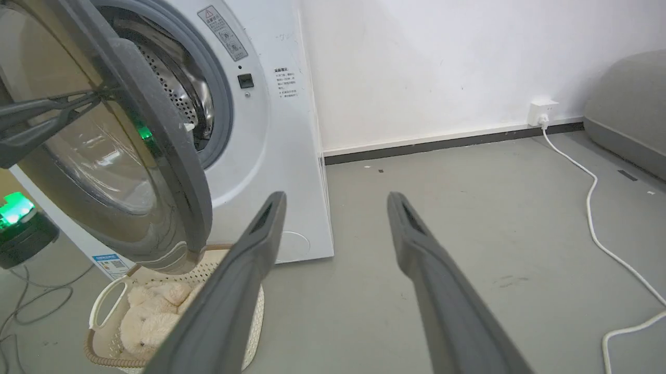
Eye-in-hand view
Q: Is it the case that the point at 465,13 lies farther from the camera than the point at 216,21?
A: yes
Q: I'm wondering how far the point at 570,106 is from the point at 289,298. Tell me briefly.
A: I'd say 130.2 cm.
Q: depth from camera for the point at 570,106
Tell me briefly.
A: That's 99.9 cm.
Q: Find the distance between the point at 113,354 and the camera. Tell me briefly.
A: 44.2 cm from the camera.
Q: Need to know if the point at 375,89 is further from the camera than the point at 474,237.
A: yes
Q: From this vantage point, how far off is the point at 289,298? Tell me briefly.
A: 61.2 cm or so.
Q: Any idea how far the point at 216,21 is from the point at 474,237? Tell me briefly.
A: 76.5 cm
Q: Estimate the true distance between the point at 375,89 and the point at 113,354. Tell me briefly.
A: It's about 99.0 cm.
